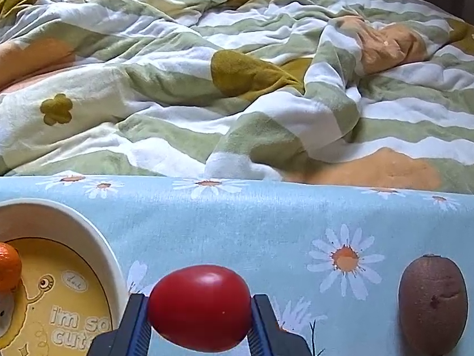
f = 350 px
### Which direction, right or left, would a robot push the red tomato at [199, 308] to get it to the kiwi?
right

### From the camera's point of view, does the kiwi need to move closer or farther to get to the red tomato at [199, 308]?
closer

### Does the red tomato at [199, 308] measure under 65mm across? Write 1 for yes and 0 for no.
1

